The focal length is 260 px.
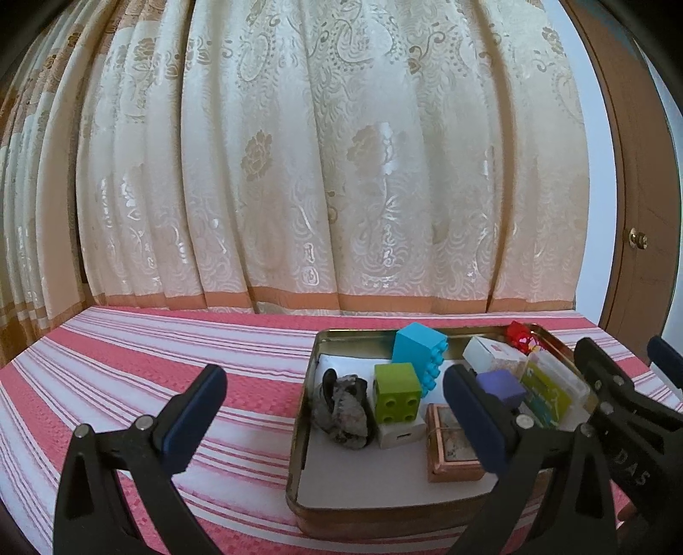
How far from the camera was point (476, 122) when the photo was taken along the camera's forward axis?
0.973ft

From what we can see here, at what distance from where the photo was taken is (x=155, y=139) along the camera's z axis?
31.5cm

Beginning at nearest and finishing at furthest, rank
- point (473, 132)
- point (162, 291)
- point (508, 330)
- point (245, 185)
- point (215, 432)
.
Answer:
point (215, 432) < point (508, 330) < point (473, 132) < point (245, 185) < point (162, 291)

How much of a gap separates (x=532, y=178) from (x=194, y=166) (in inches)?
21.65

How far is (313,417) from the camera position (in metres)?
0.199

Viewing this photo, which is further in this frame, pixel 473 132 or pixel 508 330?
pixel 473 132

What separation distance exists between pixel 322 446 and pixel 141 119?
61.7 cm

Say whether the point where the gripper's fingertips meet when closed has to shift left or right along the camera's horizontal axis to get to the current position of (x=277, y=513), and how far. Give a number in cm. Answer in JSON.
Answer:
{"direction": "left", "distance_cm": 3.8}

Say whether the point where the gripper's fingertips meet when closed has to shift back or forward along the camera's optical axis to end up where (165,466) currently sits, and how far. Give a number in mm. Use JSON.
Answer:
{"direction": "back", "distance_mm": 79}

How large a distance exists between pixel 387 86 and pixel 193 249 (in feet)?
1.354

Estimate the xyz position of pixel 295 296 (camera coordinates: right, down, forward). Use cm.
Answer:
(-6.4, 0.8, 43.2)

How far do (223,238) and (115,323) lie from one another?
29.7 cm

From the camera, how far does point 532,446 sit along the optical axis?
0.048 m

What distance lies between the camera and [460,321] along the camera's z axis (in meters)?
0.401

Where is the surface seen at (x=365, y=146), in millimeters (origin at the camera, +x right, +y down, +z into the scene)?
(46, -214, 340)

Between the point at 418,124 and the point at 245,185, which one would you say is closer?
the point at 418,124

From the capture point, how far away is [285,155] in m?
0.337

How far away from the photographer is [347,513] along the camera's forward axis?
9.1 centimetres

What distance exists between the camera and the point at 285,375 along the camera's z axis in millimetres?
283

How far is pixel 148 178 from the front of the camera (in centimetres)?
34.7

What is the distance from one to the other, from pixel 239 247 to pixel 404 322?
0.298m

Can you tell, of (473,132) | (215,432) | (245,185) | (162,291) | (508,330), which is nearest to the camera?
(215,432)

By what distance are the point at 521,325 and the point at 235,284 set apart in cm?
42.7

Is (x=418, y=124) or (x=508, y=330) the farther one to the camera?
(x=418, y=124)

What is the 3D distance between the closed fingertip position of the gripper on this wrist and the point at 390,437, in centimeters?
9.6

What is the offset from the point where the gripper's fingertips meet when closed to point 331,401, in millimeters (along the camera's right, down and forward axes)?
(-2, 51, 64)

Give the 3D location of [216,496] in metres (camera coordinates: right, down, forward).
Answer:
(-0.085, 0.149, 0.132)
